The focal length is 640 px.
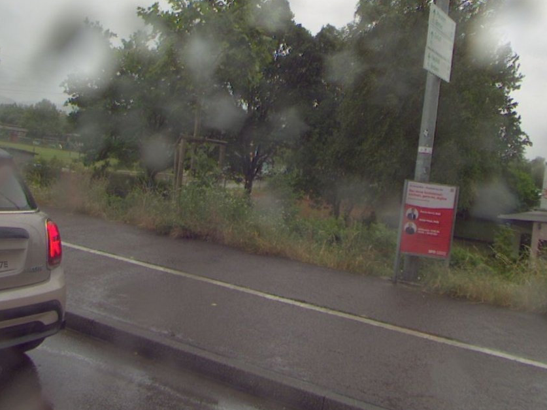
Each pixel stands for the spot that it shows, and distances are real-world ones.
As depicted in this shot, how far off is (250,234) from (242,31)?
10.3 feet

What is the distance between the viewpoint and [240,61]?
10.9 m

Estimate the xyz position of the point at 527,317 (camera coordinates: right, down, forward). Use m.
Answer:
(2.73, 1.16, 7.28)

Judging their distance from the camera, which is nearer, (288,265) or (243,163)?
(288,265)

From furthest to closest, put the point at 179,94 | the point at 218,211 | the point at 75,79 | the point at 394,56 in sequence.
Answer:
the point at 75,79, the point at 179,94, the point at 394,56, the point at 218,211

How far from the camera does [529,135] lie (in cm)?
5190

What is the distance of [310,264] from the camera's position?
29.2 feet

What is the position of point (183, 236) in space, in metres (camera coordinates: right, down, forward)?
(-1.34, 0.44, 9.53)

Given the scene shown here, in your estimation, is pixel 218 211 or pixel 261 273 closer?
pixel 261 273

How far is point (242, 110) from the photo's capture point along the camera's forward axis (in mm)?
47258

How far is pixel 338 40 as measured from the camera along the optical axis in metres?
39.3

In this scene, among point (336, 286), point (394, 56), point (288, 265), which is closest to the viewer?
point (336, 286)

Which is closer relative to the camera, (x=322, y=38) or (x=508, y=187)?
(x=322, y=38)

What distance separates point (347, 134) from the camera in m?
36.2

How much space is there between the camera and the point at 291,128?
38483 millimetres

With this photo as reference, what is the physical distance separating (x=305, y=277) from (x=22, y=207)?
450 cm

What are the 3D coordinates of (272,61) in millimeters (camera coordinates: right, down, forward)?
(-33, -2348, 10820)

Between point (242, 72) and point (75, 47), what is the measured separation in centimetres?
3565

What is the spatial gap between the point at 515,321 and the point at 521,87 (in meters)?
49.0

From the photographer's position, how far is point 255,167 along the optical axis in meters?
42.7

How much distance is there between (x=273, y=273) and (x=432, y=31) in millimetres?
3343

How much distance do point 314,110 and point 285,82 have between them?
8344mm

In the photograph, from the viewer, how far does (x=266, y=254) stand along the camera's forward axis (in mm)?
9011
